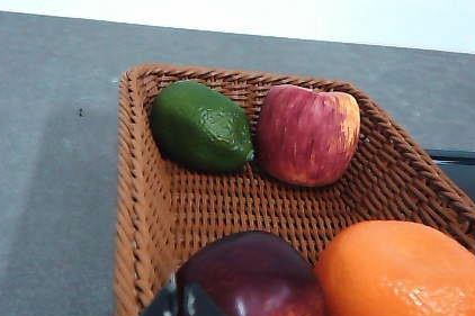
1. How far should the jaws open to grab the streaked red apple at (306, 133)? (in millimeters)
Approx. 68mm.
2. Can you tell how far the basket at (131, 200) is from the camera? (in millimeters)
Approx. 245mm.
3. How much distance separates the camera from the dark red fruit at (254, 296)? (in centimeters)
Approx. 20cm.
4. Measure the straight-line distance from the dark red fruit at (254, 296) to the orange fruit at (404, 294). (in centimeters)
Approx. 7cm.
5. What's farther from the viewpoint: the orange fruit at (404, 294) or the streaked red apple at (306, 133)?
The streaked red apple.
